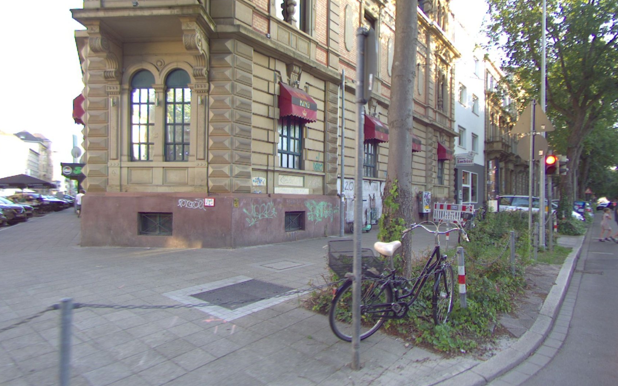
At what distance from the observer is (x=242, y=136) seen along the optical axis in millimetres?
8868

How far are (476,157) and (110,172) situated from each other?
87.1 ft

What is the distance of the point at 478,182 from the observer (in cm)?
2851

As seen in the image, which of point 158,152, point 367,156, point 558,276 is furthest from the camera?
point 367,156

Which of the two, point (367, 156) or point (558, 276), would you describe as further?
point (367, 156)

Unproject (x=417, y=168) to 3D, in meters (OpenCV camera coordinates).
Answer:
(5.52, -1.19, 18.36)

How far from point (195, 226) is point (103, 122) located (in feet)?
11.1

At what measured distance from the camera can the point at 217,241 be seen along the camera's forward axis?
8.44 metres

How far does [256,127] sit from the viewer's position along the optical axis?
370 inches

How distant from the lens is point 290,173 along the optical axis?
10.4 meters

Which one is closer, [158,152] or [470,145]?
[158,152]

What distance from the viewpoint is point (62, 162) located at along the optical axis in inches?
950

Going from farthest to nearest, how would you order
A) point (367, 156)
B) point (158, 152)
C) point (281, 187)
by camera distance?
1. point (367, 156)
2. point (281, 187)
3. point (158, 152)

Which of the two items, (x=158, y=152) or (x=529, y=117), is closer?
(x=529, y=117)

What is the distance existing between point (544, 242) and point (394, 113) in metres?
9.25

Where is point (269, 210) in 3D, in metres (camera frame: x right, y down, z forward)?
(-1.05, 0.46, 9.52)

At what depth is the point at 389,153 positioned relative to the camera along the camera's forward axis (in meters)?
4.64

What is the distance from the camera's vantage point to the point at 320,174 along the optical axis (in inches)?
460

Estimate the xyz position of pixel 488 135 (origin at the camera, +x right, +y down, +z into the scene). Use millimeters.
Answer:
(15463, -4748, 31161)

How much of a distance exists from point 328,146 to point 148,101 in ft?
18.1

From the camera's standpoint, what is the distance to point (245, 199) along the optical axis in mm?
8787

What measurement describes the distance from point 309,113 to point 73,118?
7.44 metres

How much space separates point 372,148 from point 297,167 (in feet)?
17.1
